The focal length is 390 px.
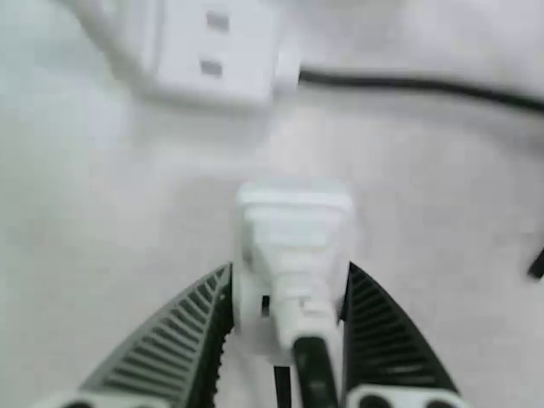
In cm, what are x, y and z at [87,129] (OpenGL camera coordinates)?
(-5.5, 2.2, -11.6)

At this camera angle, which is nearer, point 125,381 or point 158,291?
point 125,381

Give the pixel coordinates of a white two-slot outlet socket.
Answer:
(213, 44)

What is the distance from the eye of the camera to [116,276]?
0.127m

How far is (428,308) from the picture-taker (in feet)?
0.422

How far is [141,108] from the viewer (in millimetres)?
115

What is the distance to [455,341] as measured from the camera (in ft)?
0.429

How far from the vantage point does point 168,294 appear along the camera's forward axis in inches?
5.08

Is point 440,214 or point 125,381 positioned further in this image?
point 440,214

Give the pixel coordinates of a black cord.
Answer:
[309, 371]

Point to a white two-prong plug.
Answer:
(291, 222)

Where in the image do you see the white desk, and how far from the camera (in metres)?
(97, 188), 0.121 metres

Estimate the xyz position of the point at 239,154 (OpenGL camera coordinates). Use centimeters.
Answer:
(-1.0, 1.5, -11.7)

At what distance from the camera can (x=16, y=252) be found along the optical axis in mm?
126

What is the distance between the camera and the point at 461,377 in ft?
0.438

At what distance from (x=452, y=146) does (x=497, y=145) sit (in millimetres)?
13

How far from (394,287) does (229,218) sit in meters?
0.057

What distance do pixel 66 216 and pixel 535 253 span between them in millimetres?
145

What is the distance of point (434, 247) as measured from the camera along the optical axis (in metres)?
0.124

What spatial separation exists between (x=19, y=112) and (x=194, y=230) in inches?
2.45
